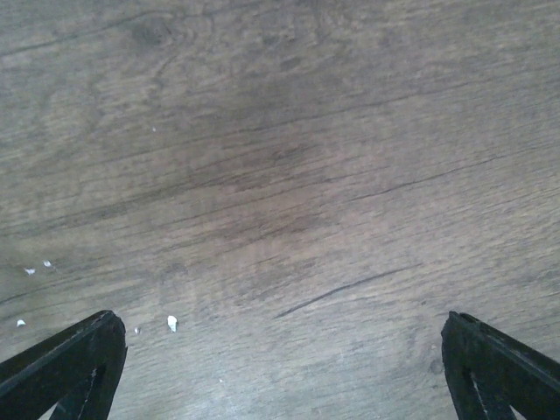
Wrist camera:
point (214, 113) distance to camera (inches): 7
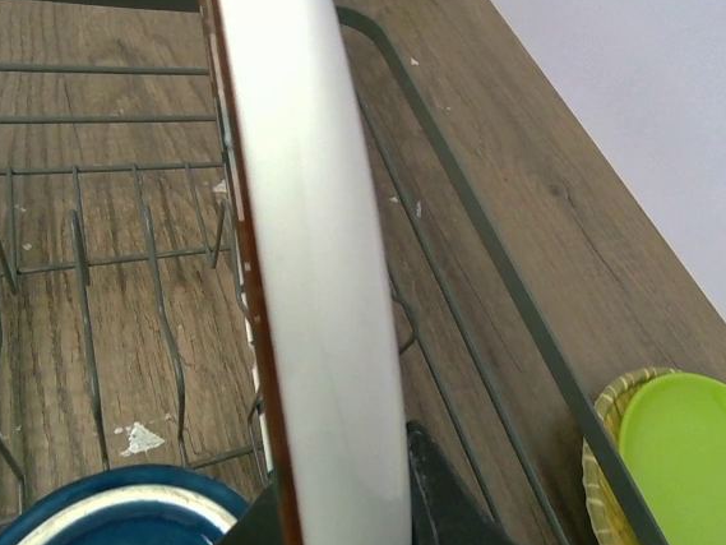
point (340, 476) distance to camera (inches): 2
